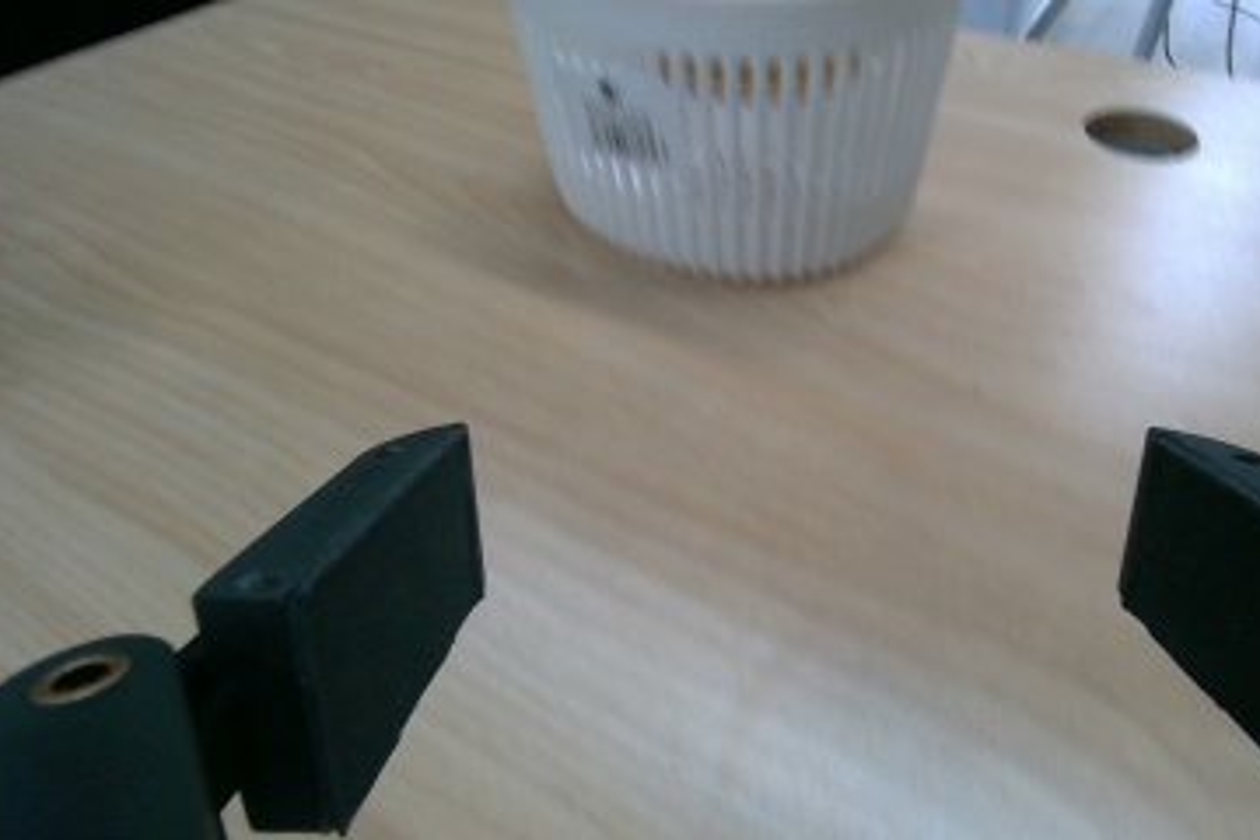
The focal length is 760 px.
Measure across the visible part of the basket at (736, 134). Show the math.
True size ≈ 13.3 cm
Edge pixels: (547, 140), (925, 140)
Apparent size = 925 − 547 = 378 px
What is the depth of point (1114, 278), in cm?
27.7
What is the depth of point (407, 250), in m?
0.297
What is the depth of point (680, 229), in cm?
26.3
